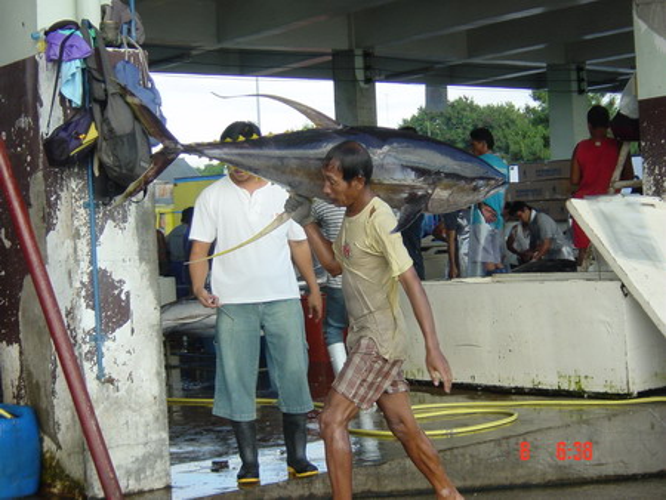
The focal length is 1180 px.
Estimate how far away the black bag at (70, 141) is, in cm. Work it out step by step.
Endpoints: (48, 162), (95, 121)
Actual size ≈ 30.7 cm
Size in pixels = √((95 - 48)² + (162 - 121)²) = 62 px
Depth = focal length × actual size / size in pixels = 1180 × 30.7 / 62 = 584.3 cm
